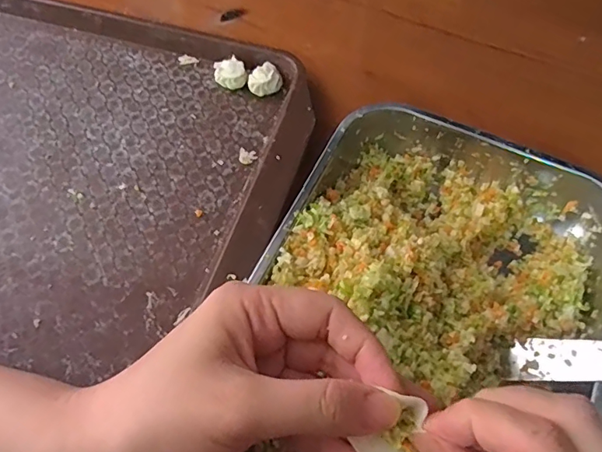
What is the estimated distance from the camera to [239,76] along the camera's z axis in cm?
38.5

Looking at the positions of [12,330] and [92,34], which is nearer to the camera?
[12,330]

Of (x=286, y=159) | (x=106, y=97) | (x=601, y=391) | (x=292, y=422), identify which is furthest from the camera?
(x=106, y=97)

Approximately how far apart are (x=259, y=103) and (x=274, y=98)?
1.2 centimetres

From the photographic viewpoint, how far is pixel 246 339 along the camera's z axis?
202 millimetres

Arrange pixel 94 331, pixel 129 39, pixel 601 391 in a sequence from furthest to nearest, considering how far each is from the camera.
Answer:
1. pixel 129 39
2. pixel 94 331
3. pixel 601 391

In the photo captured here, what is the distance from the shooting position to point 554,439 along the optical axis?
16.4 centimetres

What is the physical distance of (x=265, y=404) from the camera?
0.581 feet

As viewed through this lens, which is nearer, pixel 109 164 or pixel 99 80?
pixel 109 164

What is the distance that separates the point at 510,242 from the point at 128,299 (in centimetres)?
24.8

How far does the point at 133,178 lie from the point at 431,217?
0.210 m

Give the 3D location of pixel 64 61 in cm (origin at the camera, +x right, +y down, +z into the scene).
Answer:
(-20.0, -13.9, 41.2)

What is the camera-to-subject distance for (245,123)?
1.239 feet

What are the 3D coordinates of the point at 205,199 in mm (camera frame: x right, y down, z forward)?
(-67, -19, 344)

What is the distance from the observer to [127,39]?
42.8 centimetres

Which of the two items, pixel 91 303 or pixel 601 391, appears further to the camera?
pixel 91 303

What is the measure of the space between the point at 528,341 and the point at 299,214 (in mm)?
145

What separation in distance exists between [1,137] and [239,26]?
0.712ft

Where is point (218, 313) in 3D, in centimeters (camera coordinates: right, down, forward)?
(-3.4, 3.7, 20.4)

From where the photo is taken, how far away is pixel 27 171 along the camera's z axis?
0.354 metres

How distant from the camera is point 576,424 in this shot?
17.4 cm

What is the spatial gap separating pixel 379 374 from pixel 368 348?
0.44 inches

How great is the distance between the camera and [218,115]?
0.382m
